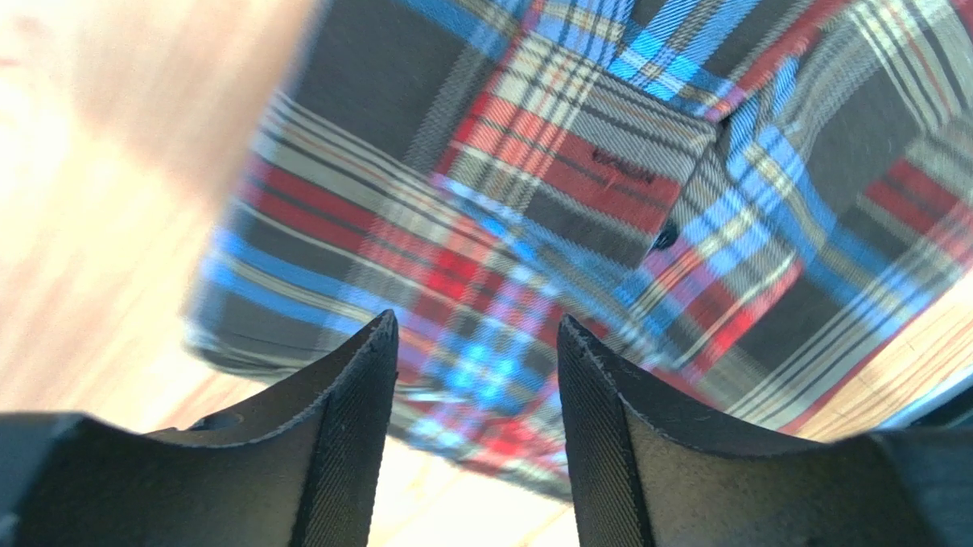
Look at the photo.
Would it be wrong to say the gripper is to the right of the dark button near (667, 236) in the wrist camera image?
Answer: yes
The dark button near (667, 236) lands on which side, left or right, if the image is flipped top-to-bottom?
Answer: right
